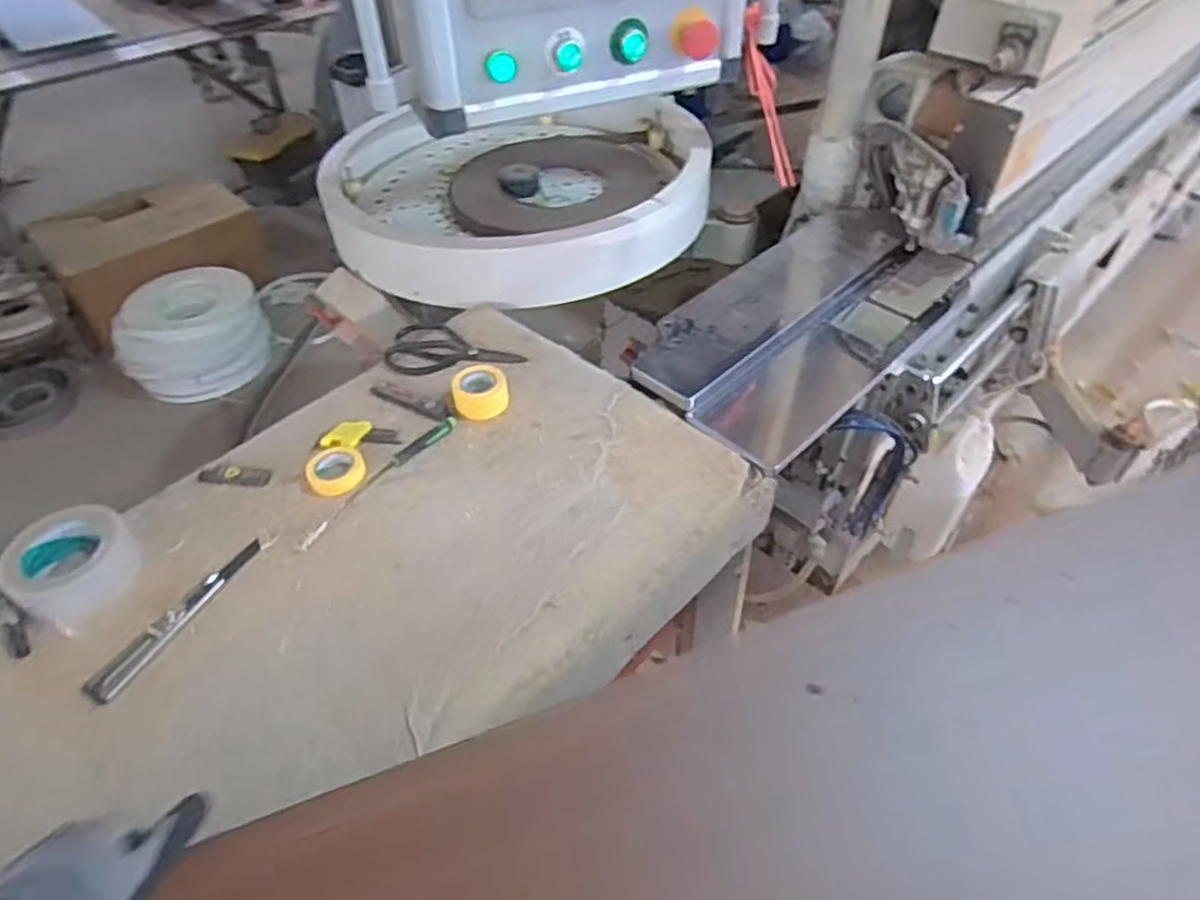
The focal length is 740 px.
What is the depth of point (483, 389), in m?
0.90
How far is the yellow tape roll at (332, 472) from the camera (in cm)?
85.1
